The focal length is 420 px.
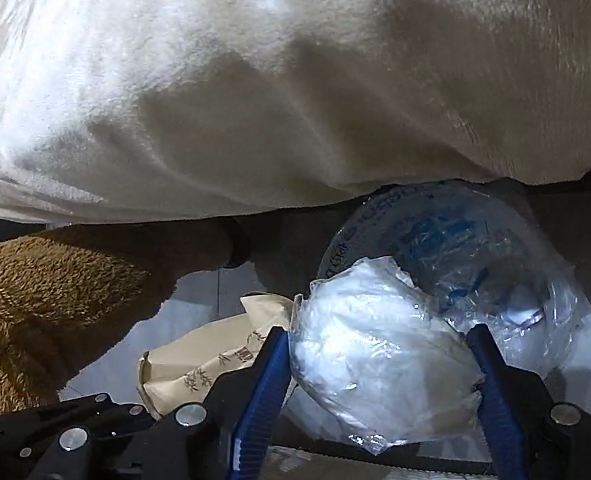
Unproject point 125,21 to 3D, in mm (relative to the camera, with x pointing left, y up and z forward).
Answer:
(60, 71, 116)

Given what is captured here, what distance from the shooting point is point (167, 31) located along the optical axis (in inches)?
4.22

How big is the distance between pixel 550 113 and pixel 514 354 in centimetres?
39.7

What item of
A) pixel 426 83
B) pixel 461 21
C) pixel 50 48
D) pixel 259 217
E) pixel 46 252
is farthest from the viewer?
pixel 259 217

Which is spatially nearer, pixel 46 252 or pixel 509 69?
pixel 509 69

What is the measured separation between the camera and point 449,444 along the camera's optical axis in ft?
1.515

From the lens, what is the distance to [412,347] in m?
0.096

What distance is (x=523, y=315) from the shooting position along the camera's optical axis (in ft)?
1.360

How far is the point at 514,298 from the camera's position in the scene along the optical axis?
423 millimetres

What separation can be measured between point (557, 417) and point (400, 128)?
0.095 meters

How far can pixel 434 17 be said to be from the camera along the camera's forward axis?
7.8 cm

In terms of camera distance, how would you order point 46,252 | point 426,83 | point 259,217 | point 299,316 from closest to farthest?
point 426,83 → point 299,316 → point 46,252 → point 259,217

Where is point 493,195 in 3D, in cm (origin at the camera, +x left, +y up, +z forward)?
(-16.8, 3.9, 32.4)

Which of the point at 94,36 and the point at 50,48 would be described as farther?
the point at 50,48

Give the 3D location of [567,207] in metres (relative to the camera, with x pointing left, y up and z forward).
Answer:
(-0.313, 0.039, 0.405)

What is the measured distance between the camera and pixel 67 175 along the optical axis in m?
0.210

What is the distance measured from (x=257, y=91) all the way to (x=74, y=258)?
1.119 feet

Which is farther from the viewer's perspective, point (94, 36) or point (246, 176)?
point (246, 176)

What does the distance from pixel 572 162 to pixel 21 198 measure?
34.4cm

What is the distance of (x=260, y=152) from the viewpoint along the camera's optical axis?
6.26 inches

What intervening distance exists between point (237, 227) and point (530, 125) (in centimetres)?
54.6

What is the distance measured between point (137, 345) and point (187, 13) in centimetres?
86.9

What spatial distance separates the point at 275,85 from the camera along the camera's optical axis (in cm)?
11.1
